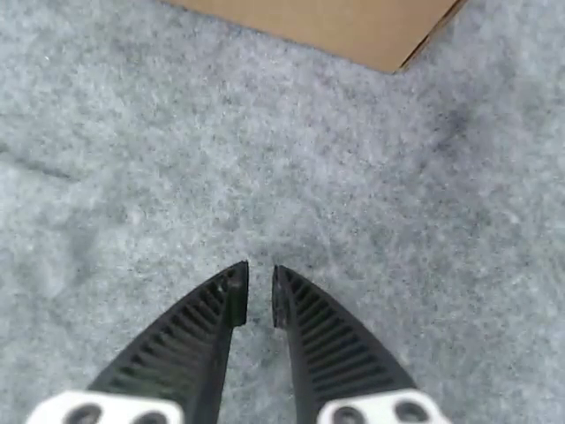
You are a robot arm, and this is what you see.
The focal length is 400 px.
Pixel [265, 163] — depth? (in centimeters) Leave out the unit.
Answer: 14.3
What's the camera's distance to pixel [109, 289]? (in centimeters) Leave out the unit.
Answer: 13.2
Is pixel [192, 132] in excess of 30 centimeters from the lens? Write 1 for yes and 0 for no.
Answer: 0
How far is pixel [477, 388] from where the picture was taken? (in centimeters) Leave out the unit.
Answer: 14.0
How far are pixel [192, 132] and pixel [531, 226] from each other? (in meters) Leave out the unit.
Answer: 0.129
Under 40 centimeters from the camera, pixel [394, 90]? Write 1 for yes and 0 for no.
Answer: 1
